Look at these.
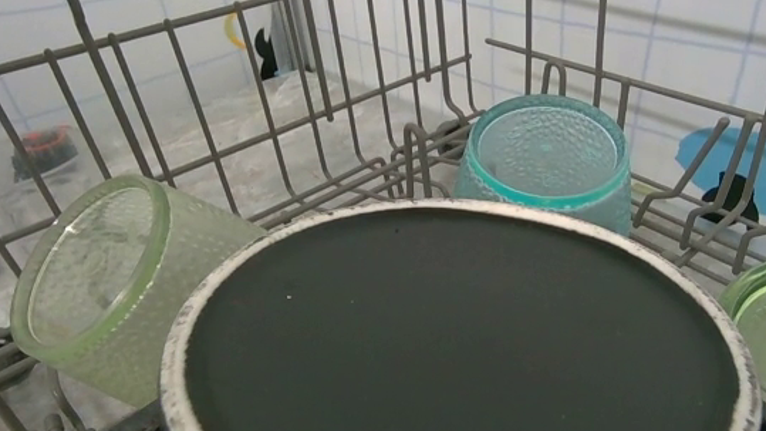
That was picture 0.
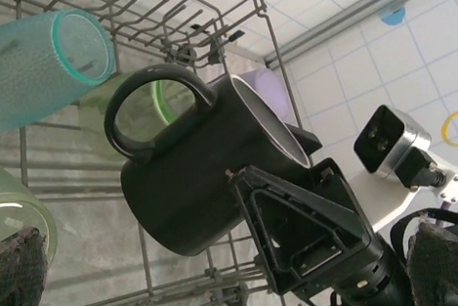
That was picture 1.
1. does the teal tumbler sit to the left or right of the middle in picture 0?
right
